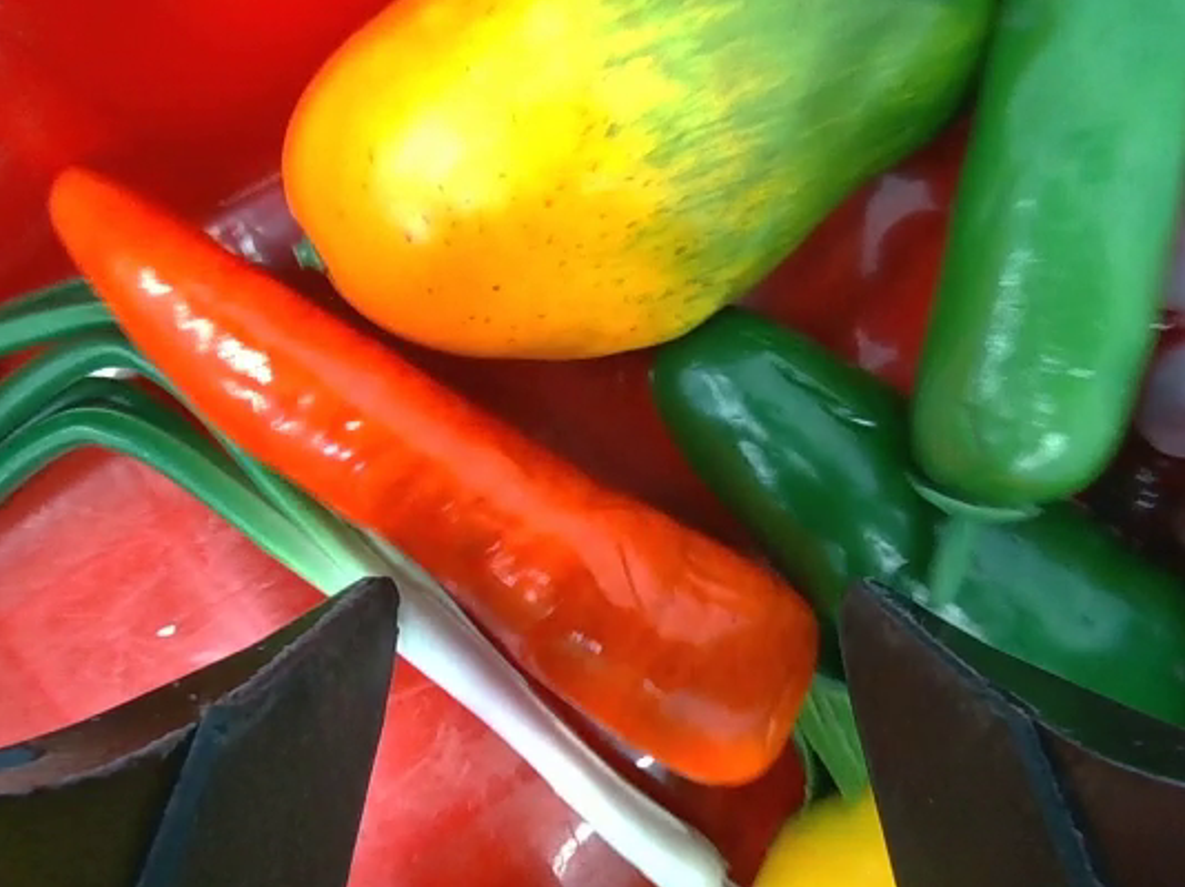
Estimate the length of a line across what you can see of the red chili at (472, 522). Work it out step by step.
Real size ≈ 12.3 cm
Opposite edges: (109, 305), (795, 715)
Apparent size = √((795 − 109)² + (715 − 305)²) = 799 px
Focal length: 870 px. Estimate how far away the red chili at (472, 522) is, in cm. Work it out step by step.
Depth = focal length × real size ÷ apparent size = 870 × 12.3 ÷ 799 = 13.4 cm
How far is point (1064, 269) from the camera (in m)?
0.124
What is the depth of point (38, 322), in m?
0.139
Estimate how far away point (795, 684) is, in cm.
14.8
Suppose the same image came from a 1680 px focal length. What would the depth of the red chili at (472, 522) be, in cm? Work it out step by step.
Depth = focal length × real size ÷ apparent size = 1680 × 12.3 ÷ 799 = 25.9 cm
